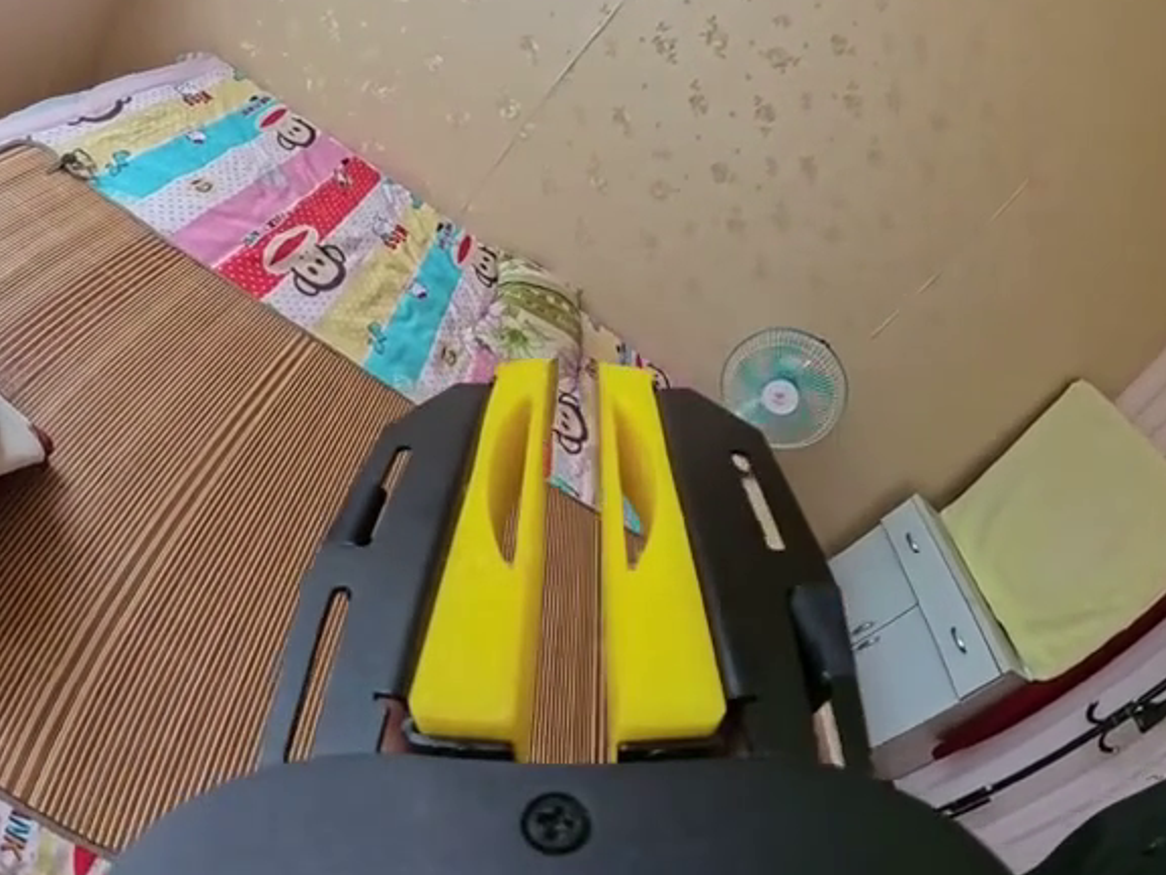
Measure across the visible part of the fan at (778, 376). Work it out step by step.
Real size ≈ 40.9 cm
Endpoints: (741, 344), (835, 425)
Size in the image = √((835 − 741)² + (425 − 344)²) = 124 px
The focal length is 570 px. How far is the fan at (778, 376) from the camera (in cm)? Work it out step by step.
Depth = focal length × real size ÷ size in the image = 570 × 40.9 ÷ 124 = 188.0 cm
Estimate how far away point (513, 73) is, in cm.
163.5
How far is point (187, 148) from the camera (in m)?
1.216
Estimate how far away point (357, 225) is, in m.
1.495
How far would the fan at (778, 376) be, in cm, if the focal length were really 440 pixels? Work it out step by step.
Depth = focal length × real size ÷ size in the image = 440 × 40.9 ÷ 124 = 145.1 cm
